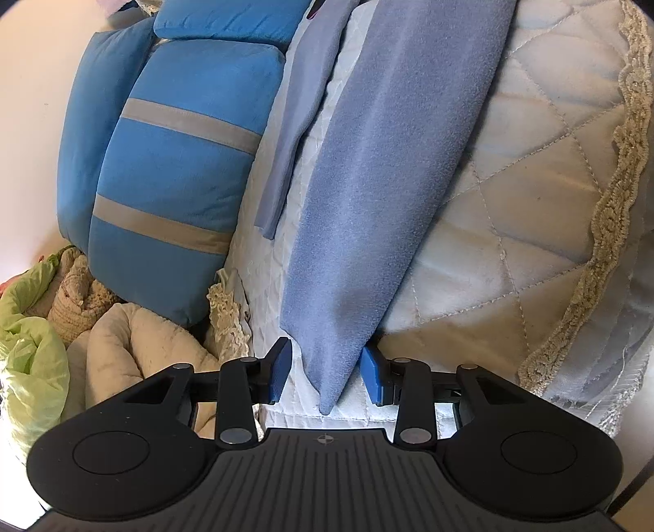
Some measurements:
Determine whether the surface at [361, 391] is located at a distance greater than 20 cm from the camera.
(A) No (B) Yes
A

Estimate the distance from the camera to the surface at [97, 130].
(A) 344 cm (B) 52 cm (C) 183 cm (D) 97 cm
B

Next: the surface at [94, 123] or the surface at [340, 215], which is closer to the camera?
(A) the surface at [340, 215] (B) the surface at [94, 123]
A

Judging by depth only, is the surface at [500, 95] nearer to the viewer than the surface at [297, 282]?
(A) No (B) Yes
B

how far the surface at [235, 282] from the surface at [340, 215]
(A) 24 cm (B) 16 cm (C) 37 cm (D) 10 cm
C

